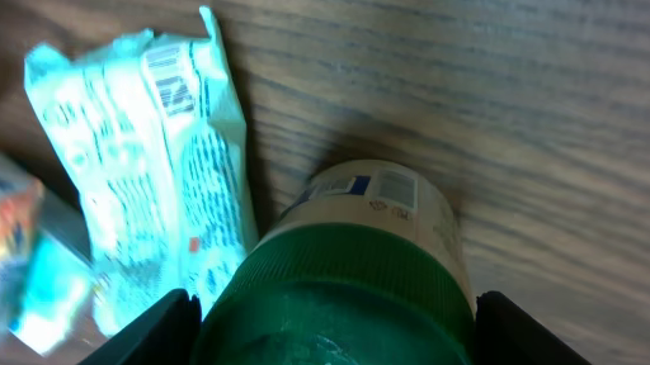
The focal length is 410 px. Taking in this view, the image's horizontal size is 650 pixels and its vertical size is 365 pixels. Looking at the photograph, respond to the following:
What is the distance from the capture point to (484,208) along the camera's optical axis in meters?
0.15

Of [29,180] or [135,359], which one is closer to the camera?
[135,359]

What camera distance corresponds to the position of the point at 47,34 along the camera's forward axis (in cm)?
16.8

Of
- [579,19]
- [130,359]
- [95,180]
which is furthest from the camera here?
[95,180]

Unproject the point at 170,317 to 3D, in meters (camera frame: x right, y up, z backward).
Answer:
(-0.029, -0.026, -0.082)

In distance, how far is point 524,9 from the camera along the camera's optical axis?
13.0cm

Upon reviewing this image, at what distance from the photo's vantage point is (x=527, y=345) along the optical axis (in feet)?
0.22

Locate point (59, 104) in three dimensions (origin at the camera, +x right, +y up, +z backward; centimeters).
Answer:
(-9.6, 2.9, -15.3)

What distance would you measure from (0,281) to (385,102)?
0.513 feet

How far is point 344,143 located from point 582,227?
9.4 cm

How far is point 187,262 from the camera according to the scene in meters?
0.15

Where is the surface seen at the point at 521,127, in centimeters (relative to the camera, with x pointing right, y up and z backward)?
(7.0, 2.0, -14.2)

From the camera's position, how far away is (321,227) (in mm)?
96

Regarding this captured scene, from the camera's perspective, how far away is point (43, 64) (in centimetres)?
15.7

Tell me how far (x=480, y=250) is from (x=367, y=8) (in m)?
0.10

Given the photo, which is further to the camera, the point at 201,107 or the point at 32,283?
the point at 32,283

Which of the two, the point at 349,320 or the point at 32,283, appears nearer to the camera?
the point at 349,320

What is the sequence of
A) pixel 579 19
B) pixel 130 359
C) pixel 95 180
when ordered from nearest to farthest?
pixel 130 359
pixel 579 19
pixel 95 180

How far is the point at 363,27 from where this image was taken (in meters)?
0.14

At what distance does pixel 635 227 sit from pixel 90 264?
0.697 ft

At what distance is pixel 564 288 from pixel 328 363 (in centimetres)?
12.2

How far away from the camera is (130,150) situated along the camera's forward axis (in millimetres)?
154

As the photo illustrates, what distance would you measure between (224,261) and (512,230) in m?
0.11
